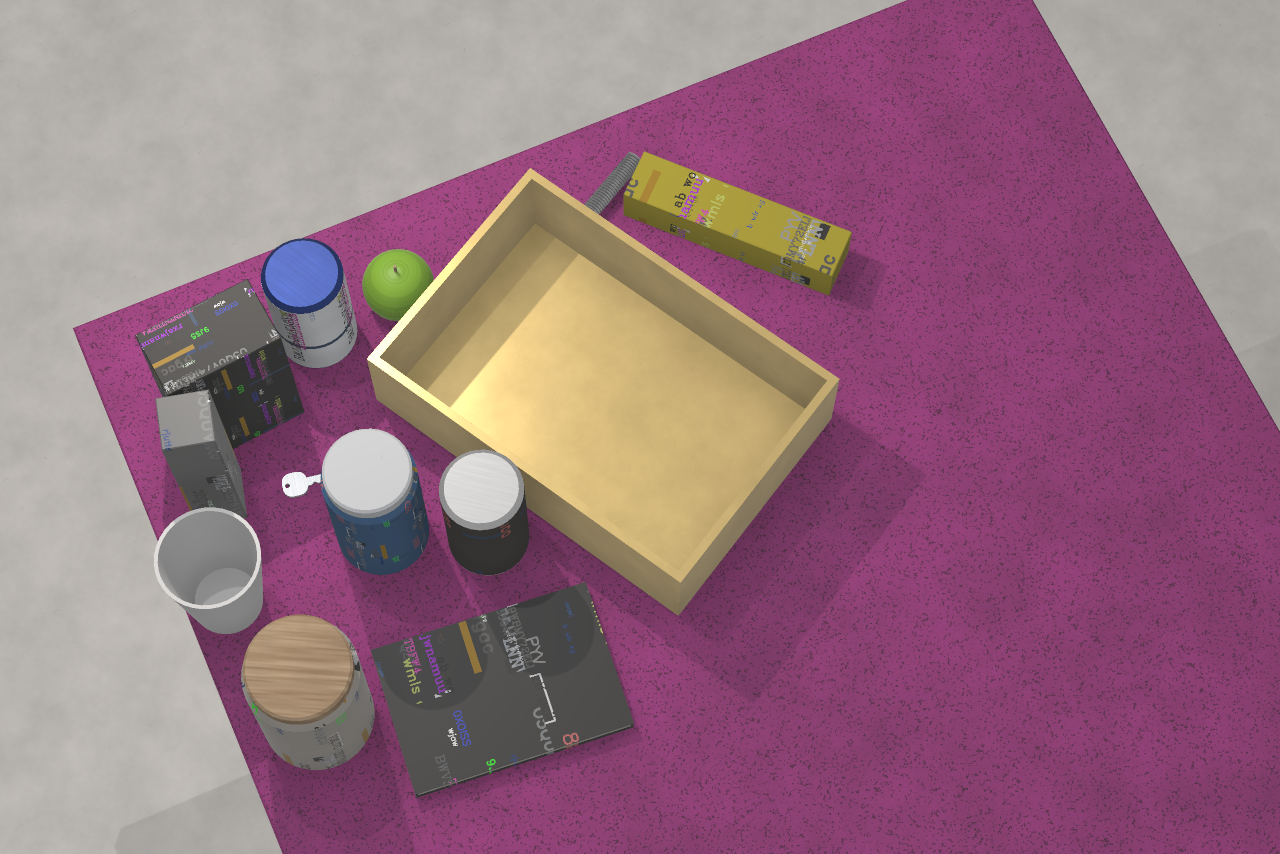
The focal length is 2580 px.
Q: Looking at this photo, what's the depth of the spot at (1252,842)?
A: 2.02 m
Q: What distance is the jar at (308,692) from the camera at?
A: 1.91 m
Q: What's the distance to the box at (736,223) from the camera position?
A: 2.16 m
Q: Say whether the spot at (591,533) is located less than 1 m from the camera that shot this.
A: No
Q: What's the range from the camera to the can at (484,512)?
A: 1.98 m
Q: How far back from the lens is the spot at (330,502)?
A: 1.97 m
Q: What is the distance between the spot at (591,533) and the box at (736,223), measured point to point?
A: 0.30 m
